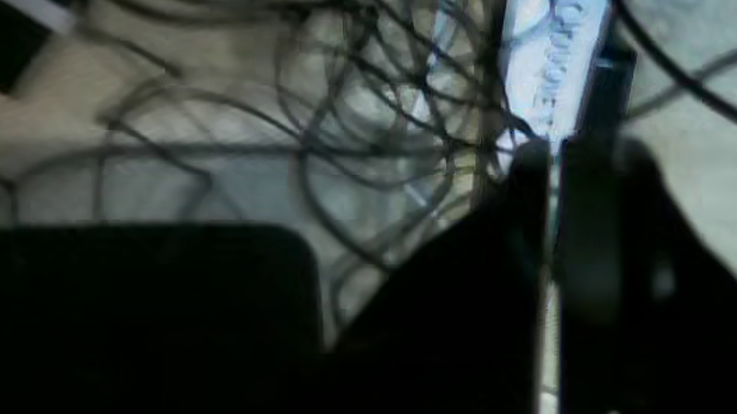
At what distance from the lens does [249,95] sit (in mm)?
305

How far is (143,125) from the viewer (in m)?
0.308

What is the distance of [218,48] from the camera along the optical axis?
297mm

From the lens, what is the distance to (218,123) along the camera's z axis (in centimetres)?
30.9

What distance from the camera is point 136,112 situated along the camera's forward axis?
30.1 centimetres
